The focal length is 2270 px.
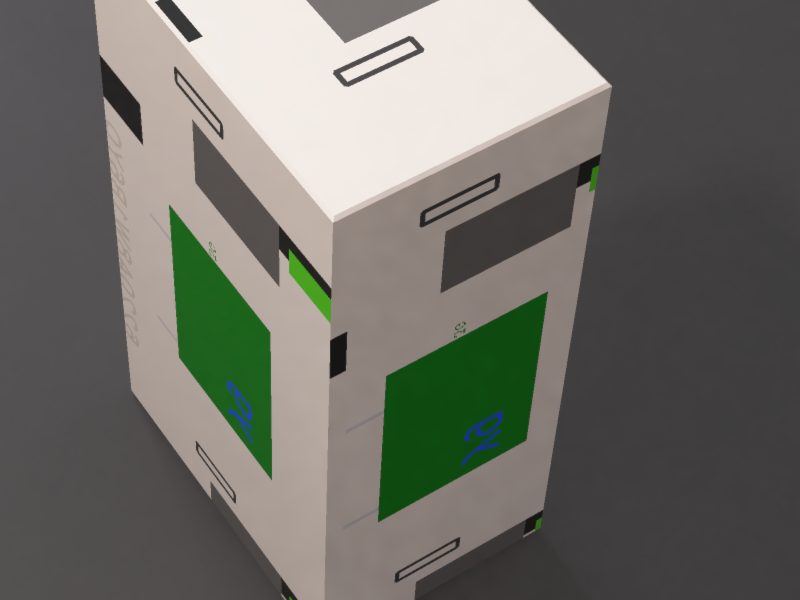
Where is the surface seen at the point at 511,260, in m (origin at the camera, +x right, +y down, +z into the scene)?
(0.023, -0.008, 0.468)

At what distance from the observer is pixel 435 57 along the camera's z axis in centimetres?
44.5

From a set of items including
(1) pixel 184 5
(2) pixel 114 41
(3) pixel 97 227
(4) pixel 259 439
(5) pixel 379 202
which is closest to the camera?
(5) pixel 379 202

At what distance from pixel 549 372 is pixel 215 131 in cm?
10.6

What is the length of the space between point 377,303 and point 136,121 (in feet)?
0.258

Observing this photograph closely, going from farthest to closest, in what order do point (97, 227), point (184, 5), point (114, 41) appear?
point (97, 227) > point (114, 41) > point (184, 5)

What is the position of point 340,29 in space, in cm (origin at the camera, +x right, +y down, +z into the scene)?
(-1.2, -5.4, 44.9)

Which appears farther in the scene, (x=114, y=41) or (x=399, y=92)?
(x=114, y=41)

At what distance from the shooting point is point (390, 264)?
44.1cm

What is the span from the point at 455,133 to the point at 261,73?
1.58 inches

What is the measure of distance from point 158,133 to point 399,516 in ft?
0.348

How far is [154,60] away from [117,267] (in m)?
0.161

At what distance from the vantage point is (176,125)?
1.543 feet

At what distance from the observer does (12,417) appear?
586mm

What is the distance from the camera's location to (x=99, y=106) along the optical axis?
2.145 feet

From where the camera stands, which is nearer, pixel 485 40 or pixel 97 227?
pixel 485 40

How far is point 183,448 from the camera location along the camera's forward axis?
574 mm

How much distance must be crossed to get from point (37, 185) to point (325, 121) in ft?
0.719

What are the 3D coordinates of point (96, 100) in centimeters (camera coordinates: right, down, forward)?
(-8.8, -5.8, 65.5)

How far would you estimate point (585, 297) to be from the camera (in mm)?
618

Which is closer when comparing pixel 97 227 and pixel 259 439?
pixel 259 439

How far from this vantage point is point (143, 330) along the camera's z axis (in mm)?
558

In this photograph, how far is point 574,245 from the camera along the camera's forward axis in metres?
0.479
